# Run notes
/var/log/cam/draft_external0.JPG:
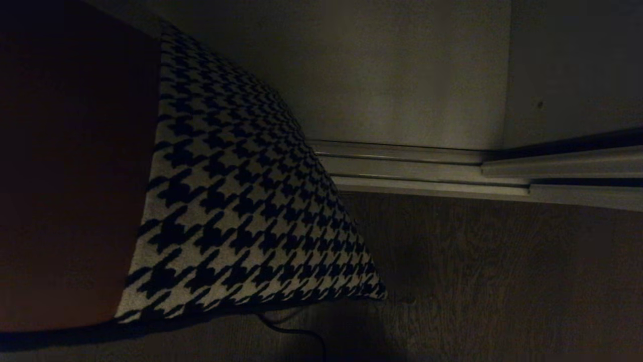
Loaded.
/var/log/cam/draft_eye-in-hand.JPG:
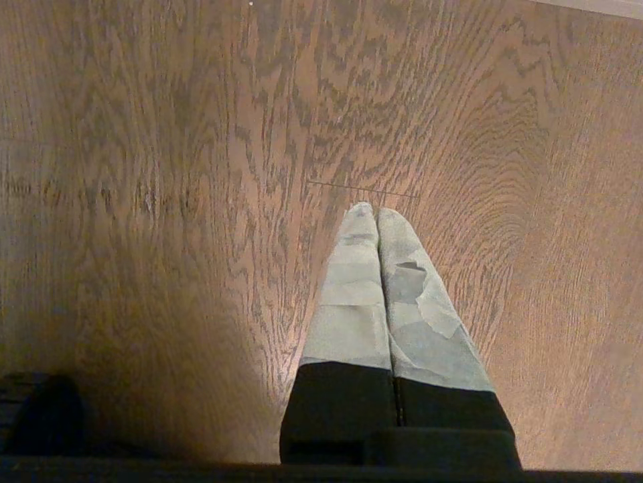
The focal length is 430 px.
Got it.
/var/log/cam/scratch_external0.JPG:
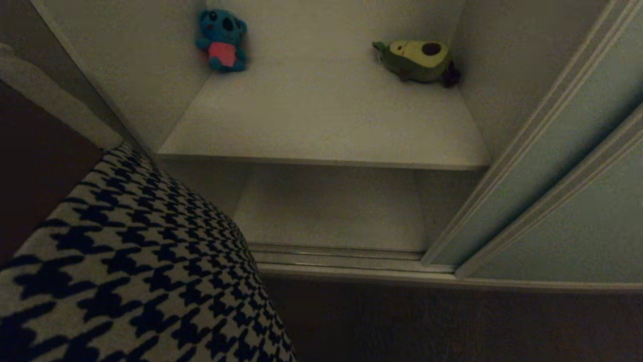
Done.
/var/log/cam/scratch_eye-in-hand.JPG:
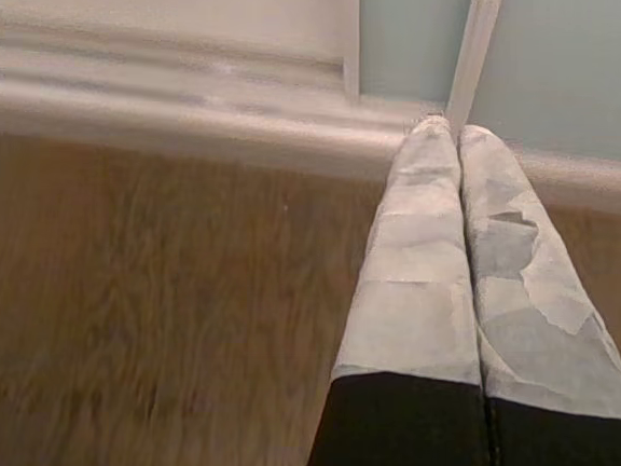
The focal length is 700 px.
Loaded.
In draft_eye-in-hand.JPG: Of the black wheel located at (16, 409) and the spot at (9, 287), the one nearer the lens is the black wheel located at (16, 409).
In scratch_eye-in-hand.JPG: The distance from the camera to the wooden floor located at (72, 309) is 74.3 centimetres.
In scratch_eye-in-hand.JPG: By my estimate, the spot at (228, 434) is 69.4 centimetres from the camera.
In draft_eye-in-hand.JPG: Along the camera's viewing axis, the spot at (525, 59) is 45.8 centimetres out.
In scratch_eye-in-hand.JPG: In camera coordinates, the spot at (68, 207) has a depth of 78.0 centimetres.
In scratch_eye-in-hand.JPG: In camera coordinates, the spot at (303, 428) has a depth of 68.9 centimetres.
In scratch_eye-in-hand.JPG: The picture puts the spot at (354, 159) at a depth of 76.0 centimetres.
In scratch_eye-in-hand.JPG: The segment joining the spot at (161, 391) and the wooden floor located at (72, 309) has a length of 12.7 centimetres.
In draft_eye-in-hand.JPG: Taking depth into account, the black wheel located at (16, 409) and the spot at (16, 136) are 29.9 centimetres apart.
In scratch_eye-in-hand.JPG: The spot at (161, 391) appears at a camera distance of 71.1 centimetres.
